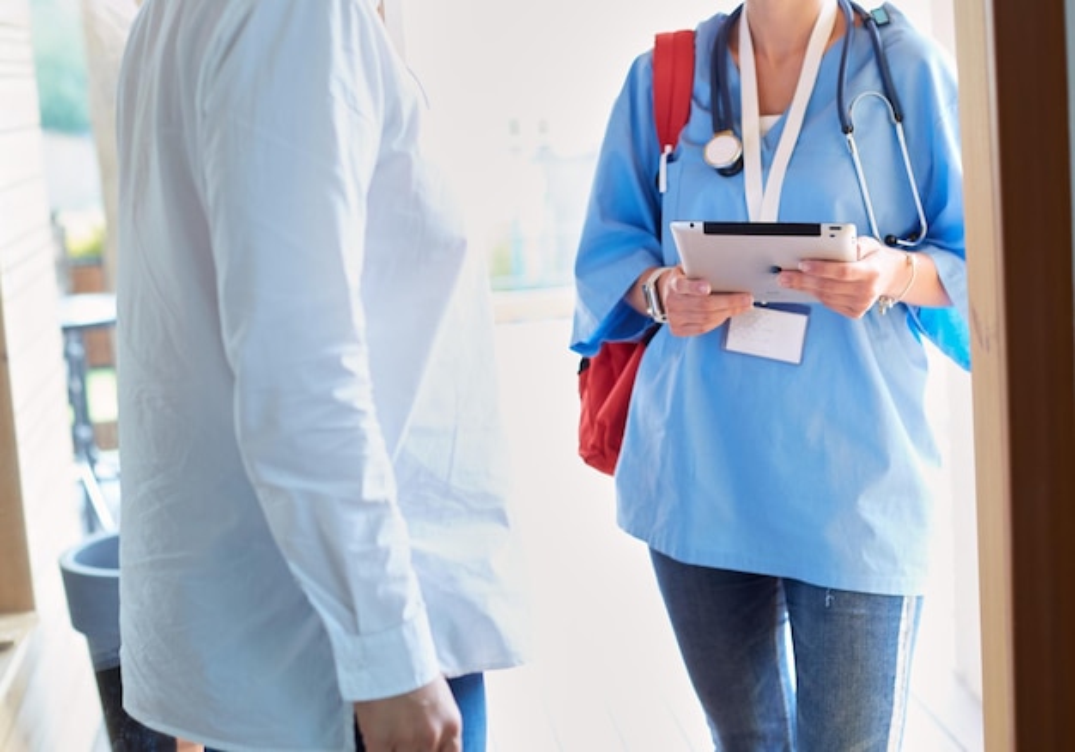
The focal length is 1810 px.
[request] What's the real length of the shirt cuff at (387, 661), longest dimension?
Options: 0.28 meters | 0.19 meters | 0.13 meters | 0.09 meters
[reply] 0.09 meters
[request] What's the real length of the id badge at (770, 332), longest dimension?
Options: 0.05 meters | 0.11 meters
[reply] 0.11 meters
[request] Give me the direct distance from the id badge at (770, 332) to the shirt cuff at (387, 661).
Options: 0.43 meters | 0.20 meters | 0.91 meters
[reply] 0.91 meters
